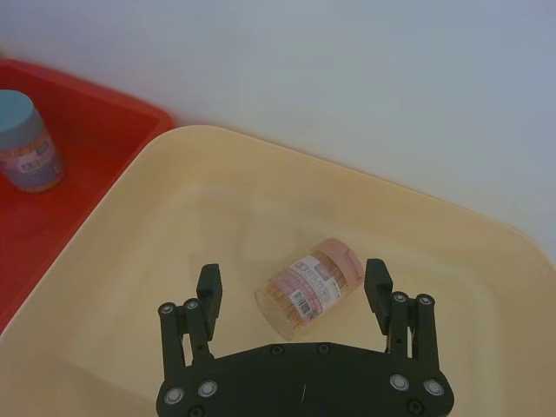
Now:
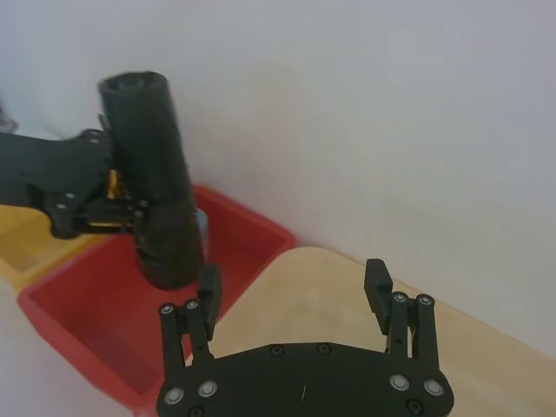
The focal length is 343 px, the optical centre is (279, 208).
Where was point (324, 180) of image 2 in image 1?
[191, 20]
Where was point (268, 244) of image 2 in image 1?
[140, 131]
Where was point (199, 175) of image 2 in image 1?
[16, 43]
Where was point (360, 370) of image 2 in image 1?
on the gripper
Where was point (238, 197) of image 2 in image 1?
[84, 70]
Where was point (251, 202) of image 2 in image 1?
[104, 75]
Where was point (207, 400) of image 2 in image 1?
on the gripper
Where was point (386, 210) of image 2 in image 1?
[282, 55]
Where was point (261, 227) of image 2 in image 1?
[124, 107]
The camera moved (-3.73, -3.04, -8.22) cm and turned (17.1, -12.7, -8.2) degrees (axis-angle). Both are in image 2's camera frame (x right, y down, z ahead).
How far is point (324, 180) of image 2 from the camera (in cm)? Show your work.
Match in image 1: (191, 20)
Lens distortion: small
Without the rotation = (191, 20) rotated by (-17.1, 12.7, 8.2) degrees = (291, 136)
Parallax in y = 136 - 180 = -44 px
Pixels from centre = 136 - 208 = -72 px
Depth = (focal length * move down - pixels from centre * move ahead) / parallax = (343 * (-3.04) - (-72) * (-8.22)) / (-44) = (-1042.72 - 591.84) / (-44) = -1634.56 / (-44) = 37.1 cm
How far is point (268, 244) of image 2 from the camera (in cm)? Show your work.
Match in image 1: (140, 131)
Lens distortion: small
Without the rotation = (140, 131) rotated by (-17.1, 12.7, 8.2) degrees = (229, 224)
Parallax in x = 229 - 268 = -39 px
Pixels from centre = 229 - 279 = -50 px
Depth = (focal length * move right - pixels from centre * move ahead) / parallax = (343 * (-3.73) - (-50) * (-8.22)) / (-39) = (-1279.39 - 411) / (-39) = -1690.39 / (-39) = 43.3 cm
